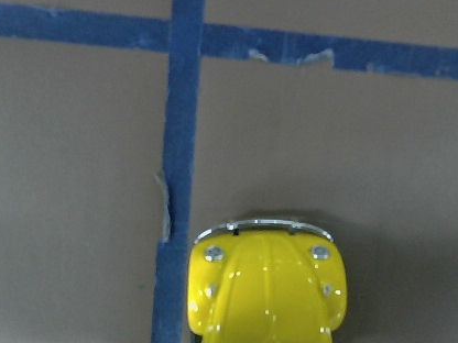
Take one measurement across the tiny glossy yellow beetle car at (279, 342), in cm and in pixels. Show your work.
Real size ≈ 3.7 cm
Edges: (200, 342), (331, 342)
Size in pixels = 331 - 200 = 131 px
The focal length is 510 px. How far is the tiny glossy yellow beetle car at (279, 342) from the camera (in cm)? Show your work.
Depth = focal length · real size / size in pixels = 510 · 3.7 / 131 = 14.4 cm
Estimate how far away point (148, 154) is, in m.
0.164
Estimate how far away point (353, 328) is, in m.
0.177
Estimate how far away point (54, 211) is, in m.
0.165
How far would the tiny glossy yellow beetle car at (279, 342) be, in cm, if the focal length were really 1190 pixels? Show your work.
Depth = focal length · real size / size in pixels = 1190 · 3.7 / 131 = 33.6 cm
